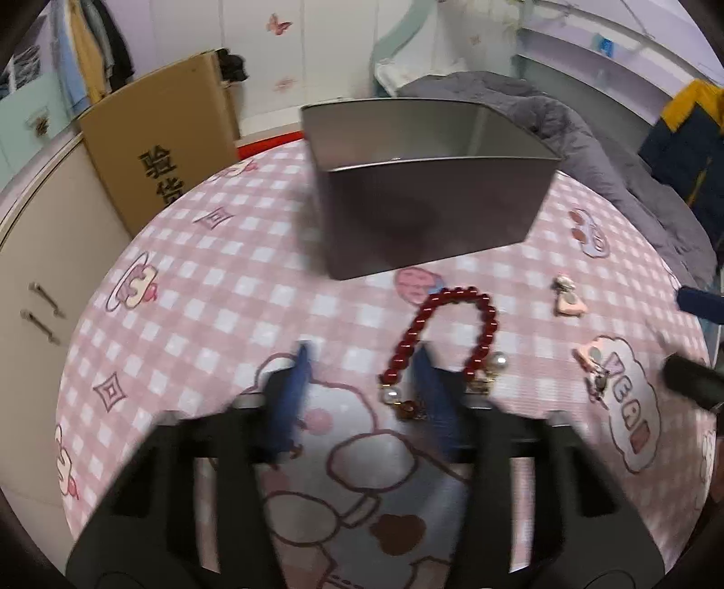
Which is the closer of the two, pixel (370, 131) or pixel (163, 285)? -> Pixel (163, 285)
I'm wondering how far the grey metal box at (430, 190) is from the pink checked counter at (190, 290). -> About 14.4 cm
the depth at the grey metal box at (430, 190)? -> About 11.8 cm
So how far away from us is the pink checked counter at (190, 290) in this picture? -> About 14.5 cm
Which is further off, pixel (492, 153) or pixel (309, 277)? -> Pixel (492, 153)
Looking at this photo, is pixel (578, 267) or pixel (377, 77) farther from where the picture was taken? -> Pixel (377, 77)
For this image, determine the depth of pixel (315, 136). -> About 16.7 cm
What distance is there between pixel (492, 153) and pixel (377, 77)? -> About 141.6 cm
